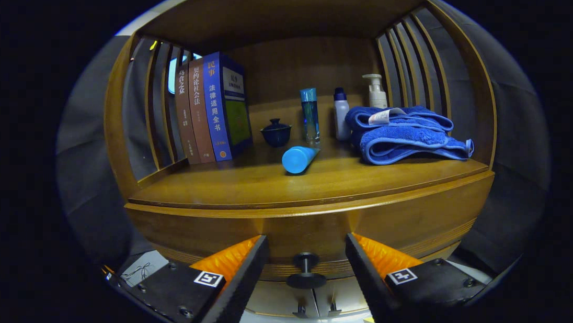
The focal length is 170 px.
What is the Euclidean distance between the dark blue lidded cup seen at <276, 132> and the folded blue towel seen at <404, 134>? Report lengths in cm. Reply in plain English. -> Straight-line distance, the dark blue lidded cup seen at <276, 132> to the folded blue towel seen at <404, 134>: 25.3 centimeters.
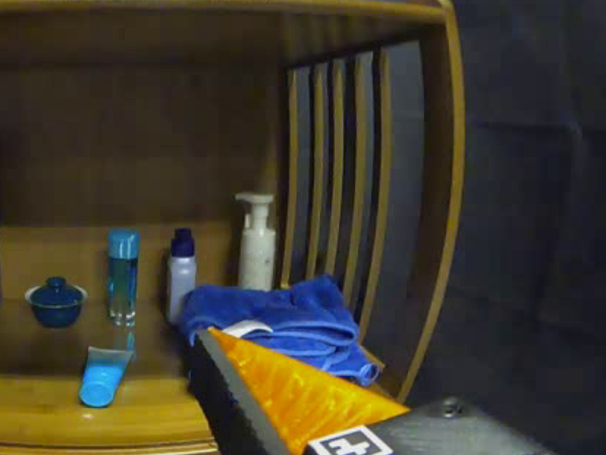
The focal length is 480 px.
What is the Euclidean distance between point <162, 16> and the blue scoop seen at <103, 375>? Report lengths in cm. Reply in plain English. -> Straight-line distance, point <162, 16> to the blue scoop seen at <103, 375>: 37.3 centimeters.
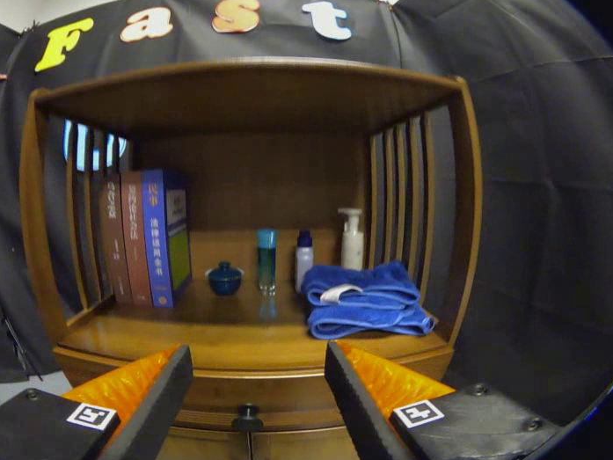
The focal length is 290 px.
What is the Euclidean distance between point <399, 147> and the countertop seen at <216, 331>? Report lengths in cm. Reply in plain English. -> Straight-line distance, point <399, 147> to the countertop seen at <216, 331>: 48.3 centimeters.
